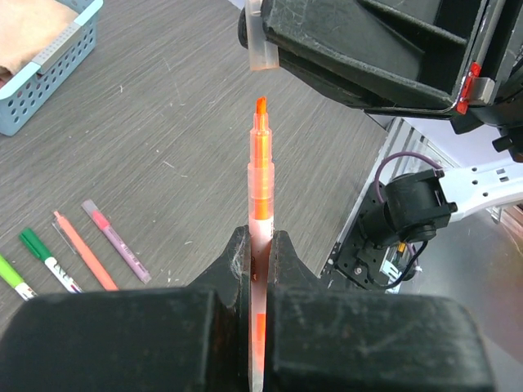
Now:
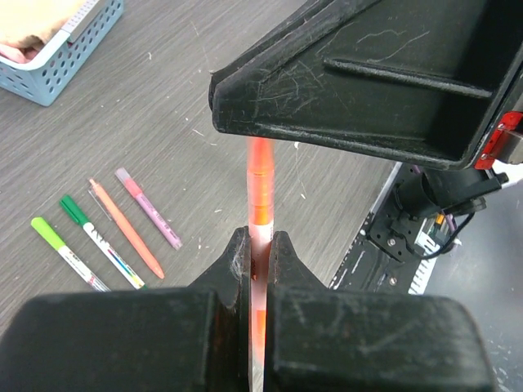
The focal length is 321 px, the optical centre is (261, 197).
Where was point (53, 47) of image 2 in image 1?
[22, 79]
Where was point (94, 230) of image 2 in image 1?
[57, 265]
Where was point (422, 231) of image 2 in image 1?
[385, 259]
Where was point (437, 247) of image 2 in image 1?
[400, 273]
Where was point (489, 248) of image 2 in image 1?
[447, 274]
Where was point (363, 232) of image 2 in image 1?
[331, 261]
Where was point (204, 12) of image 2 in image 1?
[176, 49]
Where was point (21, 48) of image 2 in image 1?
out of view
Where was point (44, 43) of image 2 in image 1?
[12, 74]
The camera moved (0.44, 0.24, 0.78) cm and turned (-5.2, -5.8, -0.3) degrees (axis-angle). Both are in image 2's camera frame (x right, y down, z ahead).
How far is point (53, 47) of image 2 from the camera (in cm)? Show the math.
Match in image 1: (22, 79)
Lens distortion: small
Corrected for the turn = (22, 79) rotated by (5.2, 5.8, 0.3) degrees = (62, 53)
Parallax in x = 62 - 53 = 9 px, too small to triangulate
Estimated depth ≈ 32.9 cm
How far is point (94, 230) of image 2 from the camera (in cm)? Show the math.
Match in image 1: (57, 265)
Lens distortion: small
Corrected for the turn = (57, 265) rotated by (5.2, 5.8, 0.3) degrees = (102, 231)
Parallax in x = 102 - 94 = 8 px, too small to triangulate
Estimated depth ≈ 35.2 cm
